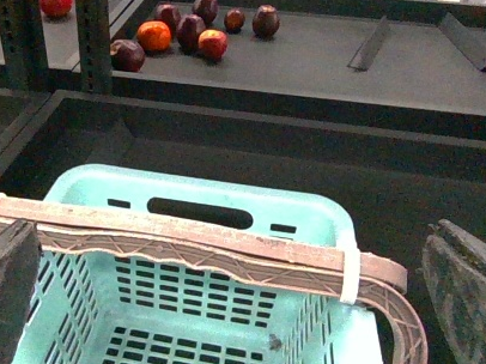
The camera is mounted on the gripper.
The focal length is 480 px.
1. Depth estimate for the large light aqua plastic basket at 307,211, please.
Estimated at 461mm.
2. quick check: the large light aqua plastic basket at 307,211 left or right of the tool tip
Looks like right.
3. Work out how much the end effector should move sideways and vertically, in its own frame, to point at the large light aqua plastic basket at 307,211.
It's 109mm right and 227mm down.
